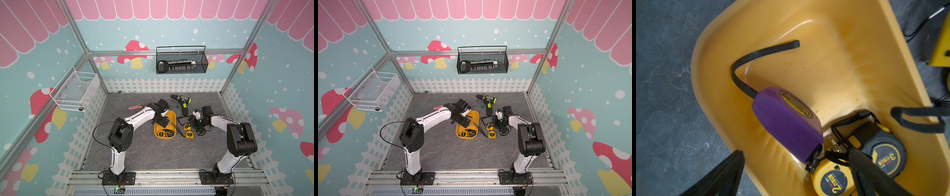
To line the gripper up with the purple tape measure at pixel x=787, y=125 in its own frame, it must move 0.027 meters up.
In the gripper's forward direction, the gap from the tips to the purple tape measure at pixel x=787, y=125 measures 0.007 meters.
